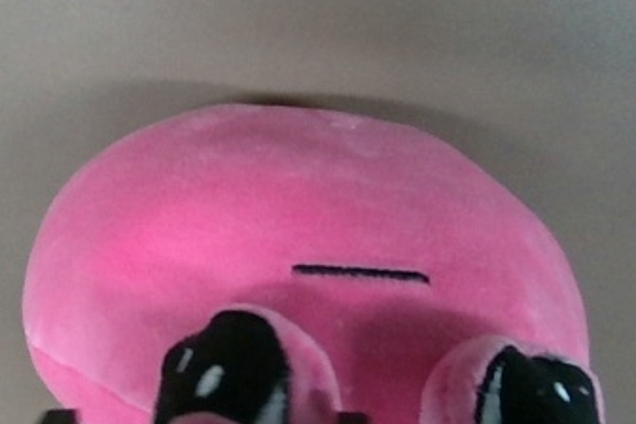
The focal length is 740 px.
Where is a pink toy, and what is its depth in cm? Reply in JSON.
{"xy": [250, 273], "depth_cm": 18.9}
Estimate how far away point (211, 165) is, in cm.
20.9
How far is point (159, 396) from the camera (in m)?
0.16
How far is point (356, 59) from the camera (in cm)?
29.2
